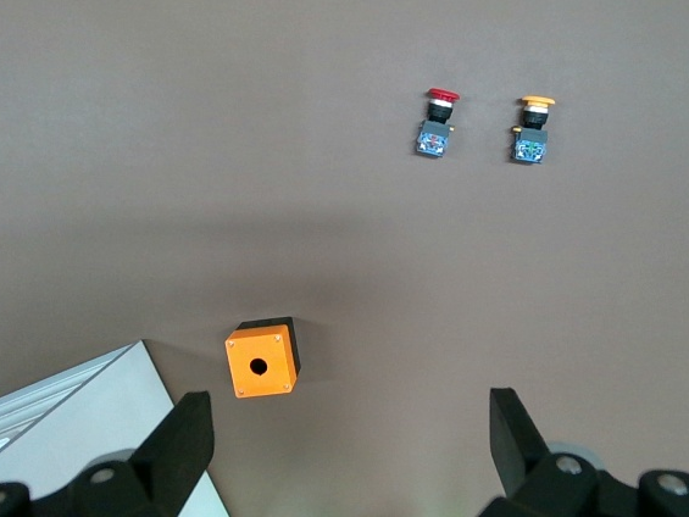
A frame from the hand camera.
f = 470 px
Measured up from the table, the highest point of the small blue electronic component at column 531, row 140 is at 3.0 cm.
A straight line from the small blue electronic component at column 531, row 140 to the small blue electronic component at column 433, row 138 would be 11.6 cm long.
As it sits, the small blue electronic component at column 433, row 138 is 2.8 cm tall.
